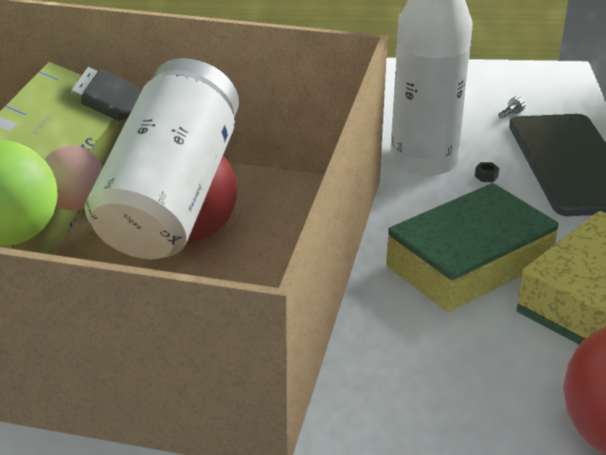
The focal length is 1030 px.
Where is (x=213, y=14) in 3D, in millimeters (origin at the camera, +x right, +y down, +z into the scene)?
(-97, -231, 1124)

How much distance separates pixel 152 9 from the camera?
1122mm

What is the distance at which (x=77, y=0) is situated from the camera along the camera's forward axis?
112.0 centimetres

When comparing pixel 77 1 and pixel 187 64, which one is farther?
pixel 77 1

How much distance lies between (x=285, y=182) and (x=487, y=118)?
0.659 ft

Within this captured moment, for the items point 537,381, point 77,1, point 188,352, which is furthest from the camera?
point 77,1

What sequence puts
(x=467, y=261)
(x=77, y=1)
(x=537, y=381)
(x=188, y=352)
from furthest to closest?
(x=77, y=1) > (x=467, y=261) > (x=537, y=381) > (x=188, y=352)

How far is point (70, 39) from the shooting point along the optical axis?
776mm

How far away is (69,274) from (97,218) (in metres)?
0.097

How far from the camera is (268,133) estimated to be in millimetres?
783

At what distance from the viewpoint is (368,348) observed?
0.632m

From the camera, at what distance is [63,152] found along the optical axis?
62.1 cm

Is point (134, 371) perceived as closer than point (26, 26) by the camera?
Yes

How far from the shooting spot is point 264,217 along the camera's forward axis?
74.3cm

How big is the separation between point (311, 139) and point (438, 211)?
0.424 ft

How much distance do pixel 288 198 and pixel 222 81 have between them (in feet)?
0.468

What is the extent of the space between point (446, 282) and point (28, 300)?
261mm

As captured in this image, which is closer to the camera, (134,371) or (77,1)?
(134,371)

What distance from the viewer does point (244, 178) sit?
78.7 centimetres

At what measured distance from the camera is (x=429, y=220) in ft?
2.260

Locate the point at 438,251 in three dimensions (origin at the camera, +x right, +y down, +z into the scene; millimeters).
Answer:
(87, 15, 660)

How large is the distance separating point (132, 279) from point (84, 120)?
0.245 m

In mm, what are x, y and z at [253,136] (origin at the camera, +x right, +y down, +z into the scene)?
(-38, -69, 788)
